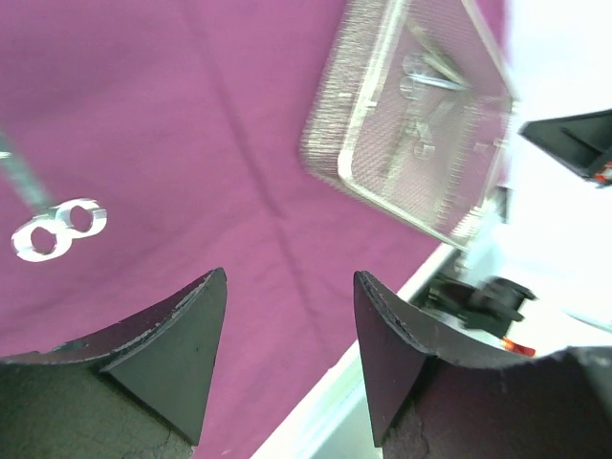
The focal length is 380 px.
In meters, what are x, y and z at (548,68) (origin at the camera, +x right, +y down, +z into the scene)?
(0.410, -0.278, 0.623)

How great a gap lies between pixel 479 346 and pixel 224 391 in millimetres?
366

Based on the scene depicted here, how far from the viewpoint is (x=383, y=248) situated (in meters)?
0.531

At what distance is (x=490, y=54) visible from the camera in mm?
479

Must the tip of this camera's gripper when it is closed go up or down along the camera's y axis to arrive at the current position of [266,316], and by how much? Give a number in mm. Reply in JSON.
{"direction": "down", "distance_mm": 73}

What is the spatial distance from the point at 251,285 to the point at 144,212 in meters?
0.135

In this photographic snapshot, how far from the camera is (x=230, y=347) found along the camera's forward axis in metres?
0.385

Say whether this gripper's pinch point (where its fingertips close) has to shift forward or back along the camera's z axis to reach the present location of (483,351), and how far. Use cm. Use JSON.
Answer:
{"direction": "back", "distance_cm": 7.8}

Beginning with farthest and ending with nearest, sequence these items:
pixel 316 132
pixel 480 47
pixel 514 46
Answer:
pixel 514 46 > pixel 480 47 > pixel 316 132

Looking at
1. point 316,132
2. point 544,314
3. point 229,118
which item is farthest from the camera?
point 544,314

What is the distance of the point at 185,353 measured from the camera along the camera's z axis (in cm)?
10.0

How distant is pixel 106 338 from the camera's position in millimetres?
79

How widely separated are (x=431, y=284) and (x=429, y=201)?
155mm

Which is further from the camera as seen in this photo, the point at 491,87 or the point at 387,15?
the point at 491,87

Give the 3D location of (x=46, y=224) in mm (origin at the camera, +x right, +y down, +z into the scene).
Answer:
(-173, -6, 250)

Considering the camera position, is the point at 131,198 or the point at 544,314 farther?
the point at 544,314

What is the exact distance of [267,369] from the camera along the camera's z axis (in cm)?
42.8

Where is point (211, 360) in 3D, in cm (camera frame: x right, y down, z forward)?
(-3.1, 4.3, 12.6)

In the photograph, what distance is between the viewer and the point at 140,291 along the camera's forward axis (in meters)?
0.305

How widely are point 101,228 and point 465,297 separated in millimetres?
544

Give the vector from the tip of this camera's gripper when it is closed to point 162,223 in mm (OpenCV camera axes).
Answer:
(-110, -26, 155)

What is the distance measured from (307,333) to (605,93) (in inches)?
23.60

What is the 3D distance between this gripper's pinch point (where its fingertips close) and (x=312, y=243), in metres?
0.280

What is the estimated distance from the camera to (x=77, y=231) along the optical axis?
0.264 m

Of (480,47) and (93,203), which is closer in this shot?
(93,203)

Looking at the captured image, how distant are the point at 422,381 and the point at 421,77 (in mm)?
502

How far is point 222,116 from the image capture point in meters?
0.318
